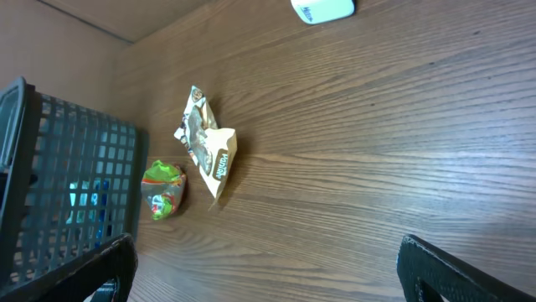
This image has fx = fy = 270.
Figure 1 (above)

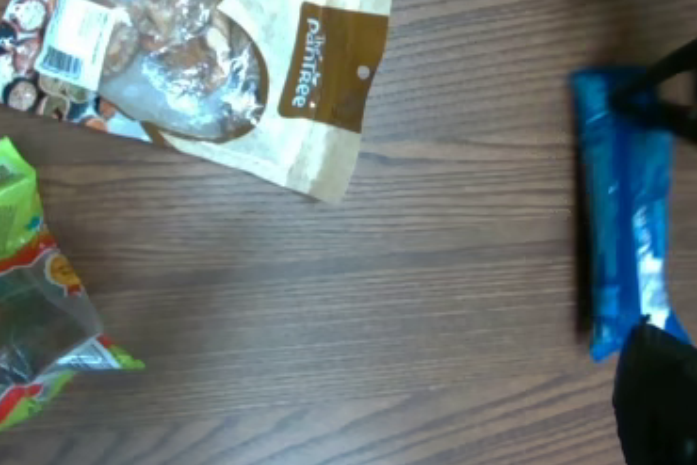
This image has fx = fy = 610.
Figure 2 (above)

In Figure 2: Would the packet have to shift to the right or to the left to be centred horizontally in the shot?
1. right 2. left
2
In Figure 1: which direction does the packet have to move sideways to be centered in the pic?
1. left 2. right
2
